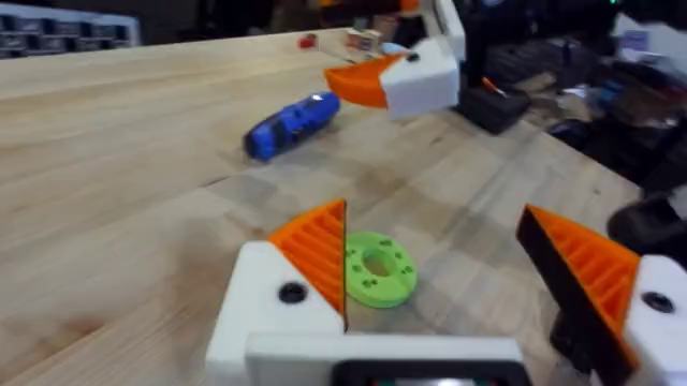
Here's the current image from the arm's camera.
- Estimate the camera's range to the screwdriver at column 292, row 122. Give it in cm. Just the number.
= 51.6
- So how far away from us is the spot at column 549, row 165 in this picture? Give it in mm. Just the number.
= 764
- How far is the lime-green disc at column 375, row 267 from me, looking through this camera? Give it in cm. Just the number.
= 41.2
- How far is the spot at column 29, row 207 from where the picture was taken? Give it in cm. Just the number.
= 34.9
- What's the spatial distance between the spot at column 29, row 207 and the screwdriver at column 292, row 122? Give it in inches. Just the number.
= 11.5
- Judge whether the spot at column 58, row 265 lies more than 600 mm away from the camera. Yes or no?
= no
